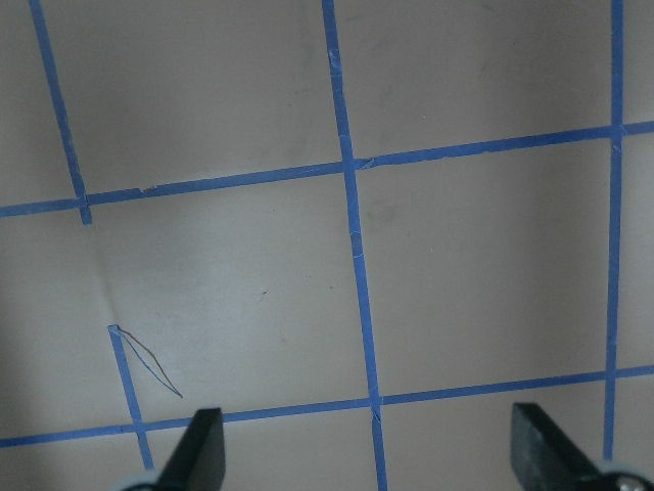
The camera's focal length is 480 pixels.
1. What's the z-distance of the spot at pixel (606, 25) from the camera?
about 398 millimeters
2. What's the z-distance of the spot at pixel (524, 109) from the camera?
about 415 millimeters
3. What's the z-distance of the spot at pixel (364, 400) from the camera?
about 485 millimeters
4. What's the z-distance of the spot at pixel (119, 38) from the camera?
about 403 millimeters
